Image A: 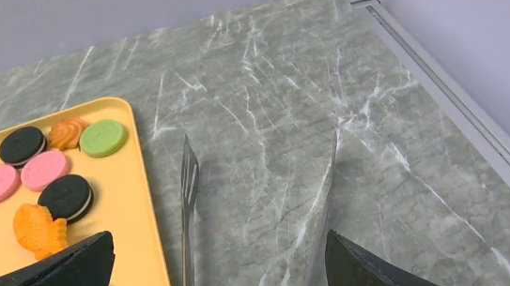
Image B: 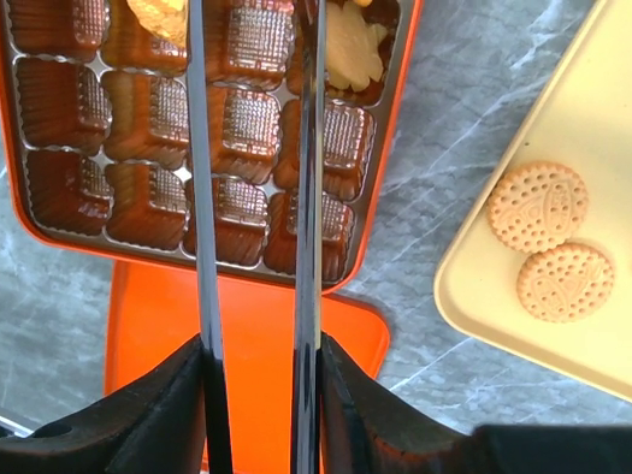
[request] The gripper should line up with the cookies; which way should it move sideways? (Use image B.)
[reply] Right.
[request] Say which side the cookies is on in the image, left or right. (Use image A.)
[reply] Left.
